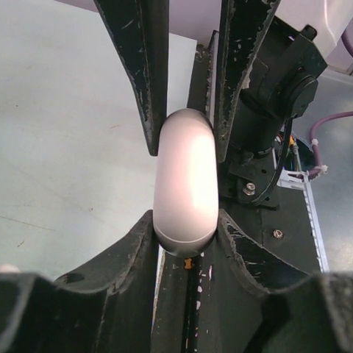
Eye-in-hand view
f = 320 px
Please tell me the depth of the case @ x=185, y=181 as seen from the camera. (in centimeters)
11.6 centimeters

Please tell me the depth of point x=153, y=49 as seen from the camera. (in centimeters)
11.3 centimeters

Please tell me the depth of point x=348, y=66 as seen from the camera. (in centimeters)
61.8 centimeters

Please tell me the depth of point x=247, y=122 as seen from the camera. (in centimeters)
34.1 centimeters

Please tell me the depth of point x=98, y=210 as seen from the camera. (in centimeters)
29.5 centimeters

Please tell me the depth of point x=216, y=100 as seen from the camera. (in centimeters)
12.4 centimeters

